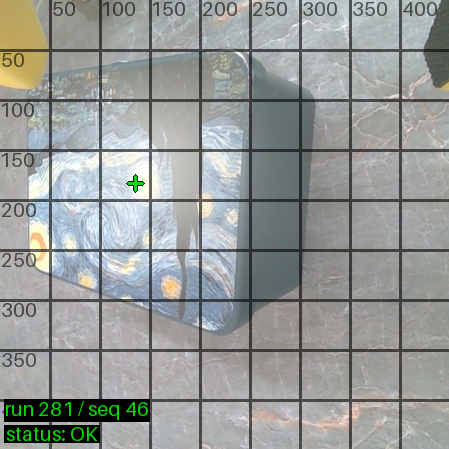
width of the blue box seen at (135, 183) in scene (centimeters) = 12.6
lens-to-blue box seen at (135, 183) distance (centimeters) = 19.9
